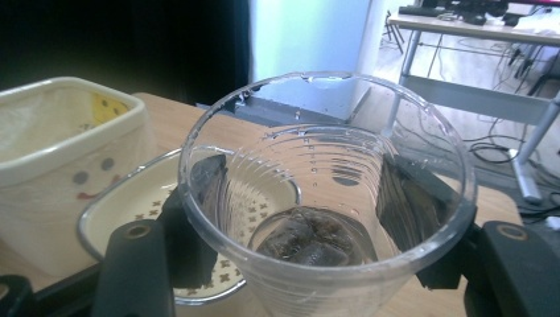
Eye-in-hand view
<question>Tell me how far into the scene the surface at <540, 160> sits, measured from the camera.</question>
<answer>177.6 centimeters</answer>
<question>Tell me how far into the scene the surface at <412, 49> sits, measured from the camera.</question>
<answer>162.8 centimeters</answer>
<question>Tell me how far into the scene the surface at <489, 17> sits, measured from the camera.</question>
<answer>132.7 centimeters</answer>
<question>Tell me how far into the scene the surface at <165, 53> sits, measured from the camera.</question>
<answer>157.6 centimeters</answer>
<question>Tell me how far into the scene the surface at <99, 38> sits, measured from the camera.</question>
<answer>125.2 centimeters</answer>
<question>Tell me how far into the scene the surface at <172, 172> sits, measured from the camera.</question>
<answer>27.0 centimeters</answer>
